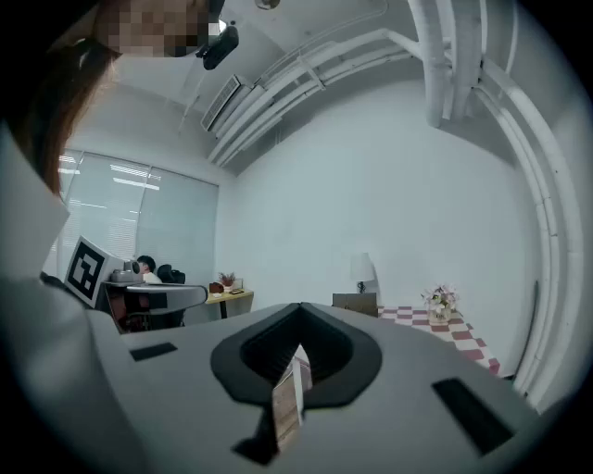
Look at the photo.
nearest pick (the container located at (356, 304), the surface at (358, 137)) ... the container located at (356, 304)
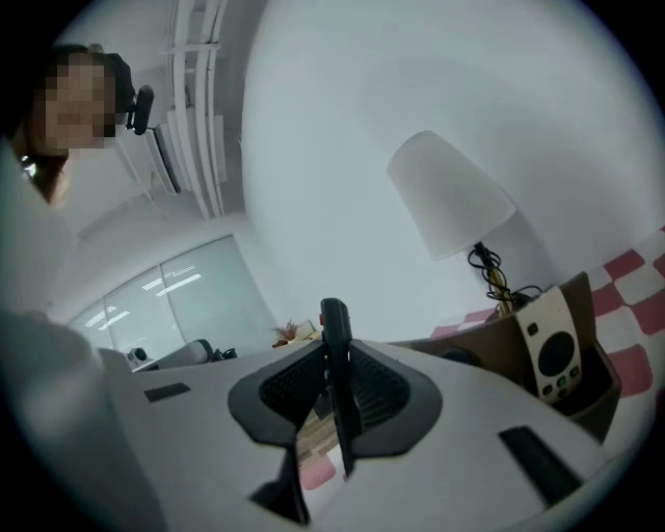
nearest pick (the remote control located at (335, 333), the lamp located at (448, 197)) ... the remote control
